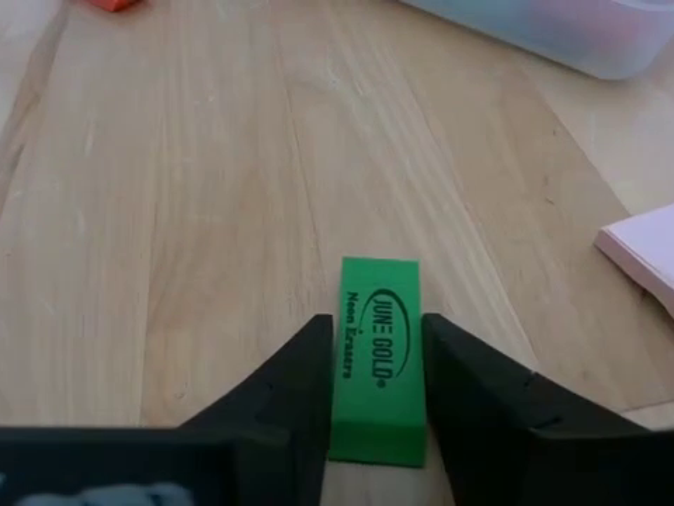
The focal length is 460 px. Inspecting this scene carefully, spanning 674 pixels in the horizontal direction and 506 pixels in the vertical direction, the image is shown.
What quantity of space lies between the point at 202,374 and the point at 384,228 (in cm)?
5.7

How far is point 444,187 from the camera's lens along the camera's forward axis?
0.128m

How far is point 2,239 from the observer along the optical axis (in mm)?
111

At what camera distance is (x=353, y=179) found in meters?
0.129

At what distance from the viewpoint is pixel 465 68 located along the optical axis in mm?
161

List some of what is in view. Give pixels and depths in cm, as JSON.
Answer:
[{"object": "green eraser", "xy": [379, 357], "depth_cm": 9.3}]

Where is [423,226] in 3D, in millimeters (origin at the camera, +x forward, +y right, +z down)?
(120, 23, -7)

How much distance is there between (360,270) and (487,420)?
1.85 inches

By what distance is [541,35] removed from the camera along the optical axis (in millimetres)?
167

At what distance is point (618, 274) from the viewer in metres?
0.112

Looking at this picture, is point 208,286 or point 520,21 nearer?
point 208,286

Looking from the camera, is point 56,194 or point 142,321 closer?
point 142,321

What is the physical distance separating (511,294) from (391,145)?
2.25 inches

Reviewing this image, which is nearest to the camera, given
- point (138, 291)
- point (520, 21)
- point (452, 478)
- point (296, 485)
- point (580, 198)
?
point (296, 485)

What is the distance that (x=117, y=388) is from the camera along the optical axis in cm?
9.1

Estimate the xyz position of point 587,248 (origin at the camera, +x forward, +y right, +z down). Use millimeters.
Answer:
(116, 64, -1)

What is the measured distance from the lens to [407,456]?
0.086m

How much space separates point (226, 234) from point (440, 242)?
0.180ft
